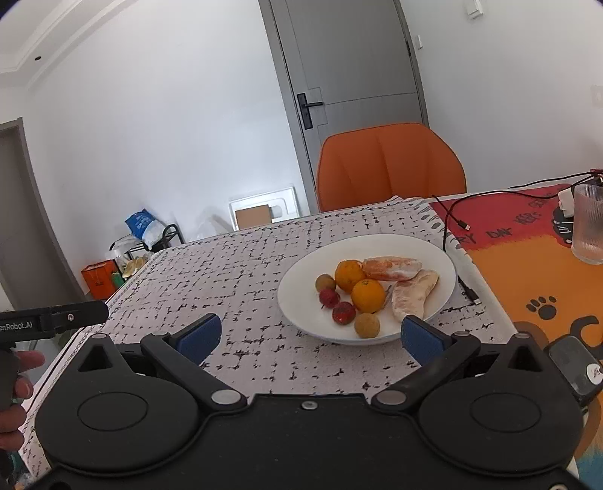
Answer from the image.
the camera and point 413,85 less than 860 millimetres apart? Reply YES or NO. NO
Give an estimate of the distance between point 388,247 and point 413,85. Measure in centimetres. 153.2 centimetres
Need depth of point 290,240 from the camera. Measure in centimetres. 50.4 centimetres
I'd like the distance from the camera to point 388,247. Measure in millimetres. 352 millimetres
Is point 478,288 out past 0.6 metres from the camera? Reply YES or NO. NO
